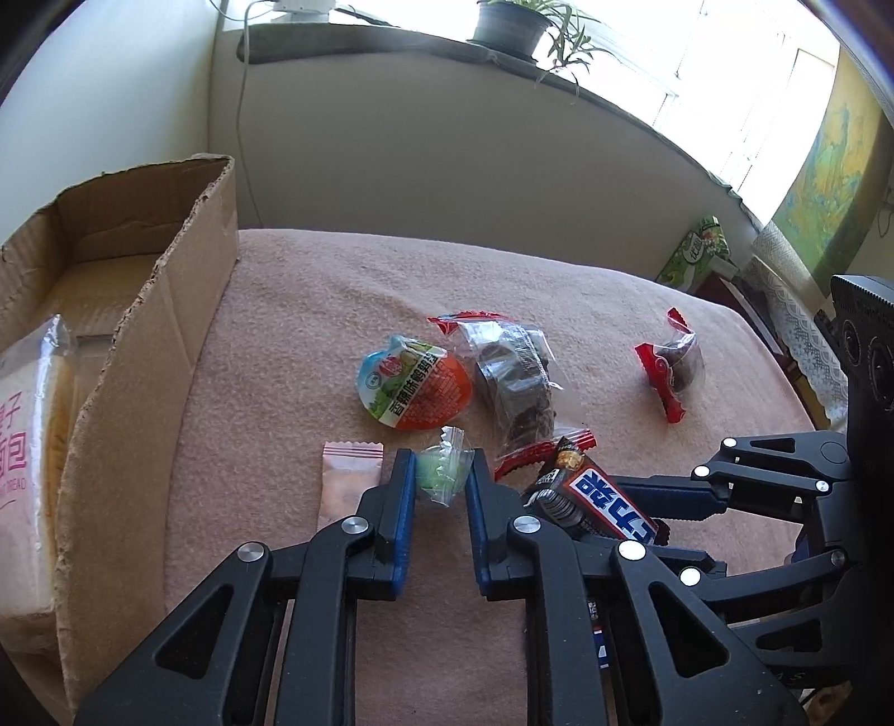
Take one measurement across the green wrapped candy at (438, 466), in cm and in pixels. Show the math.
True size ≈ 1.7 cm
Endpoints: (416, 466), (466, 466)
Size in the image = 466 − 416 = 50 px
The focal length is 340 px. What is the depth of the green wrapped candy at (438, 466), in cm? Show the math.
Depth = focal length × true size ÷ size in the image = 340 × 1.7 ÷ 50 = 11.6 cm
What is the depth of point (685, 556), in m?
0.076
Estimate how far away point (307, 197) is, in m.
0.534
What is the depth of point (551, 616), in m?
0.049
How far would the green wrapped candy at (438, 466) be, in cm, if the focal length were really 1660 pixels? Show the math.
Depth = focal length × true size ÷ size in the image = 1660 × 1.7 ÷ 50 = 56.4 cm
